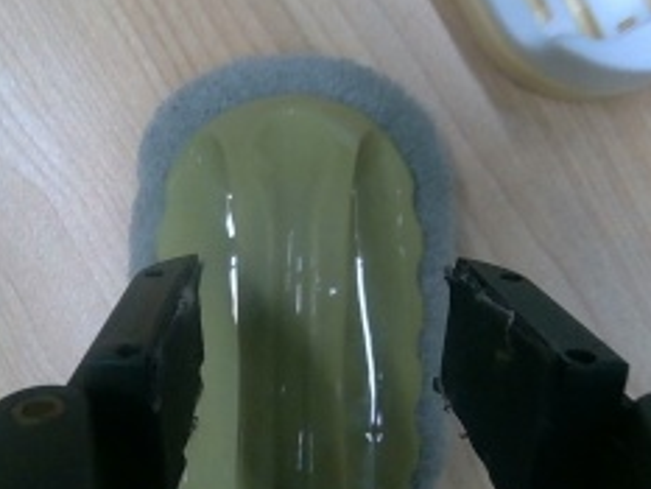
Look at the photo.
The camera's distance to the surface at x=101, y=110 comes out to 164mm.
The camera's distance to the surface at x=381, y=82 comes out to 148mm.
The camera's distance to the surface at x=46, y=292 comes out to 163mm.
